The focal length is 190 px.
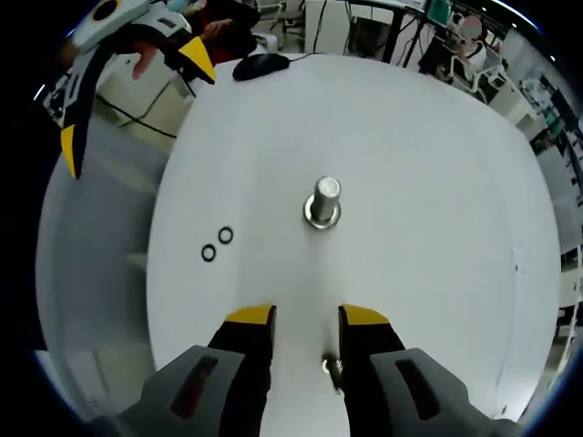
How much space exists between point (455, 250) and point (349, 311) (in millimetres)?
191

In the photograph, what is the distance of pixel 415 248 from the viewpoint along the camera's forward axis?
0.184 meters

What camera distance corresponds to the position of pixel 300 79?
0.266 m

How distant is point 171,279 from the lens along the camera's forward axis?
0.178 m

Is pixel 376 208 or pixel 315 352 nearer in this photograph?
pixel 315 352

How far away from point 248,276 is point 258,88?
0.288m

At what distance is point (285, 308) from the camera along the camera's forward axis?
170 millimetres

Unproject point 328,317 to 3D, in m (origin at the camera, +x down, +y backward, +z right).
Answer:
(0.090, -0.167, 0.029)

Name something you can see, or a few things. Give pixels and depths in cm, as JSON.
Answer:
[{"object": "black mouse", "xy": [260, 66], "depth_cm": 25.5}]

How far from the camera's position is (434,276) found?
17.4 centimetres

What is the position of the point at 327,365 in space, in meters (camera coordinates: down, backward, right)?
(0.136, -0.147, 0.028)

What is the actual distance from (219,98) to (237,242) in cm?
25.0

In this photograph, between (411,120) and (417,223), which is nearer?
(417,223)

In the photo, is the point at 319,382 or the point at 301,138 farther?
the point at 301,138

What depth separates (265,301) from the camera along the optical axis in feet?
0.565

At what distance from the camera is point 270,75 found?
274 millimetres

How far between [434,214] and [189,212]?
0.965 ft

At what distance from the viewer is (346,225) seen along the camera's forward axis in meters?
0.193
